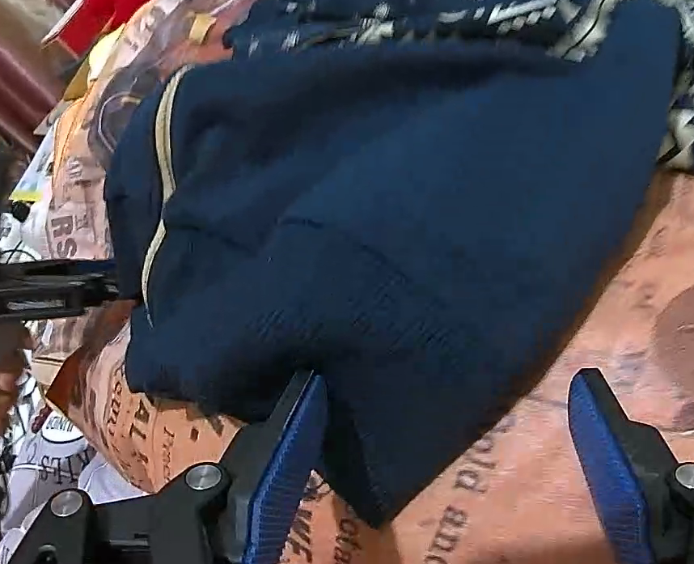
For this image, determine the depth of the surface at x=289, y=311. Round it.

~0.13 meters

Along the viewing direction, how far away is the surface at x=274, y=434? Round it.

~0.10 meters

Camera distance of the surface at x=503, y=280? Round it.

~0.13 meters

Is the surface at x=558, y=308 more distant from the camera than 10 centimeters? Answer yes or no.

Yes

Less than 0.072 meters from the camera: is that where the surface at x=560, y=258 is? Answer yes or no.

No

